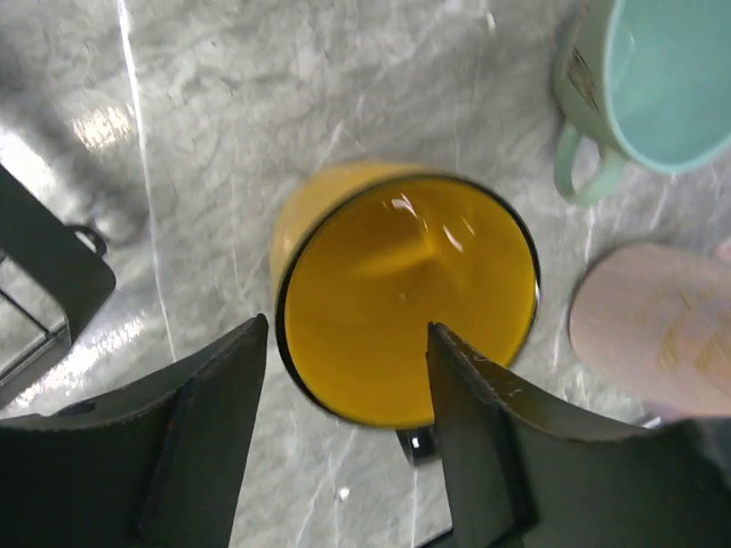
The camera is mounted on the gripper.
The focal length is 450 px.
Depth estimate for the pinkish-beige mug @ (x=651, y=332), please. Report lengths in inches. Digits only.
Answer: 8.3
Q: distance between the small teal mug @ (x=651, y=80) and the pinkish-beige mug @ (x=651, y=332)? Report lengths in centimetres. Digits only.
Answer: 11.9
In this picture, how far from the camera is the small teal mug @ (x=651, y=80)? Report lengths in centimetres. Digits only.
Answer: 20.6
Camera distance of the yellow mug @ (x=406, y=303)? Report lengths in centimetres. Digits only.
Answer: 22.1
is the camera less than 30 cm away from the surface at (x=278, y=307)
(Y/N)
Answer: Y
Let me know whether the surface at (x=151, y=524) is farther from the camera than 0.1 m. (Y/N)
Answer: N
